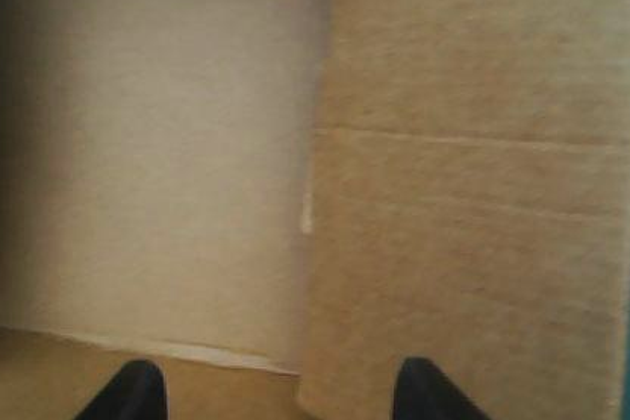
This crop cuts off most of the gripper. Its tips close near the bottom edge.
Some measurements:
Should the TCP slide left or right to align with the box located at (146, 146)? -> Left
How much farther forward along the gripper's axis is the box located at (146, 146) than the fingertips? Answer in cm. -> About 20 centimetres
